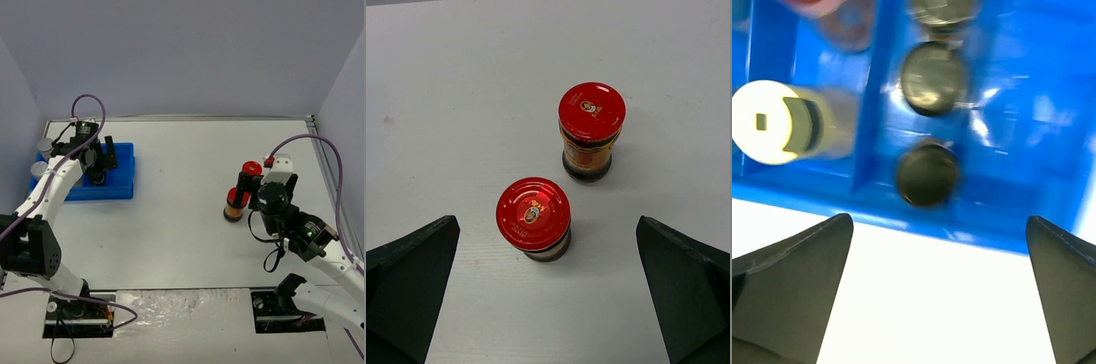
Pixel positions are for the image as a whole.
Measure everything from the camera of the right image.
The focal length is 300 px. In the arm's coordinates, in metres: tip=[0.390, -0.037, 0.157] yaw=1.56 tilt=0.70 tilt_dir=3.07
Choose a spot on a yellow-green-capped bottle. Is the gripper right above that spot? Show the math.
Yellow-green-capped bottle: at (771, 123)
Going straight down, the gripper lands at: (938, 209)
Offset right in the image ≈ -0.092 m
Offset up in the image ≈ 0.048 m
Image right, in the arm's axes = (cos(yaw), sin(yaw)) = (cos(1.56), sin(1.56)) = (0.011, 1.000)
Image up, in the arm's axes = (-sin(yaw), cos(yaw)) = (-1.000, 0.011)
Move = offset right × image right + offset up × image up = -0.092 × (0.011, 1.000) + 0.048 × (-1.000, 0.011) = (-0.049, -0.091) m
Target = tip + move = (0.390, -0.037) + (-0.049, -0.091) = (0.341, -0.128) m
Length of the move = √((-0.049)² + (-0.091)²) = 0.103 m
Lined up (within 0.02 m)? 0.103 ≥ 0.02, so no
